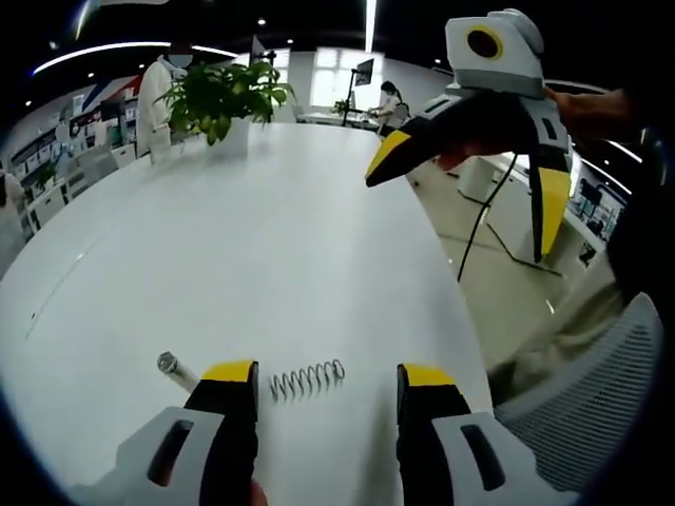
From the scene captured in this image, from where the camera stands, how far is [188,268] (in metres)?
0.212

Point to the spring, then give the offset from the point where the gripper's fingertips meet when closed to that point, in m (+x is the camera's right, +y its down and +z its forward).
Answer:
[307, 381], offset (-0.021, 0.025, 0.026)

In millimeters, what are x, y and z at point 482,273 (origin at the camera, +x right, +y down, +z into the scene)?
(1262, 91, 1561)

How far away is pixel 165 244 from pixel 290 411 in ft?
0.853

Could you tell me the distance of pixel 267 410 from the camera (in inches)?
4.74

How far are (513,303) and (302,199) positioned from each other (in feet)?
5.939

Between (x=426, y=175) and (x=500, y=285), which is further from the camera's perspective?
(x=426, y=175)

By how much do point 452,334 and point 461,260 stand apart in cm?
180.1

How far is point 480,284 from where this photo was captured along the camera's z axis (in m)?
1.458

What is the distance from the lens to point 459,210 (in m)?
2.553

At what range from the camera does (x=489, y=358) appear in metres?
0.958

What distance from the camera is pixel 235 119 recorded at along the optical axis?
488mm

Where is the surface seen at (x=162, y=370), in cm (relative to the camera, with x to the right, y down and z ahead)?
(-8.5, 5.5, 7.9)

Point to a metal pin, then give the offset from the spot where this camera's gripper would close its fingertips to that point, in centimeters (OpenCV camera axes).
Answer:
[170, 365], offset (-8.6, -0.6, -3.3)

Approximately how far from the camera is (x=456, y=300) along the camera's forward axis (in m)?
0.217

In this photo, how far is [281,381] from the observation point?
5.48 inches

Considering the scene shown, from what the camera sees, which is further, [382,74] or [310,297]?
[382,74]

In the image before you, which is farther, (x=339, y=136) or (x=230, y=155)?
(x=339, y=136)

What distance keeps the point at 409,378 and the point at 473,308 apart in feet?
4.920
